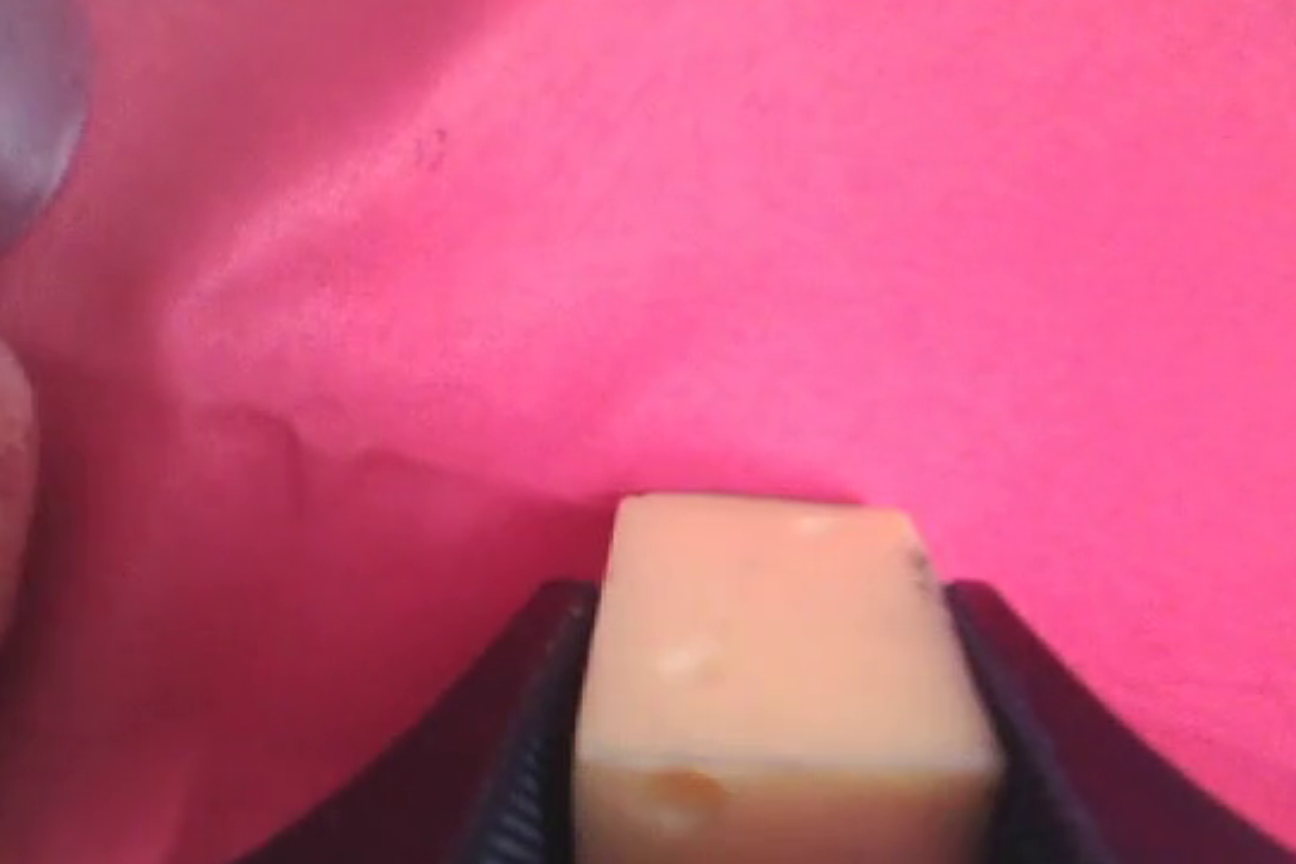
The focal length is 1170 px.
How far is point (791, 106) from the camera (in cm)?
13.8
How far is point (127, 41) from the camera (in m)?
0.13
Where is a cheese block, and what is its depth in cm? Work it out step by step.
Location: (788, 760)
Opposite edges: (578, 727), (989, 727)
Span in pixels = 989 - 578 = 411 px
Physical span ~ 3.1 cm
Depth = focal length * physical span / span in pixels = 1170 * 3.1 / 411 = 8.8 cm
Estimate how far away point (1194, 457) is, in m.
0.14
